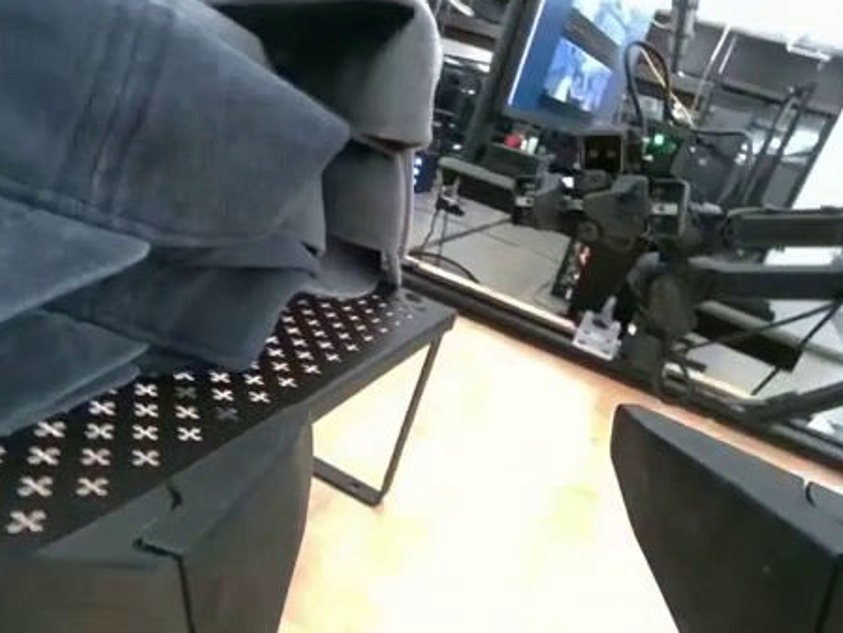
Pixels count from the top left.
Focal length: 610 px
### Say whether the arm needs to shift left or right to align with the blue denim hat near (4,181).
left

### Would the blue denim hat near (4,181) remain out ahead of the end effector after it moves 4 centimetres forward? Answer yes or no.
no

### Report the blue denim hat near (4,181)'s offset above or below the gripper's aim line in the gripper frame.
up 4.0 centimetres

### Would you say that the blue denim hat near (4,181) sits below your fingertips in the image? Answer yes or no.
no

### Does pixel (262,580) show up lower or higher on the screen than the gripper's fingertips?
lower

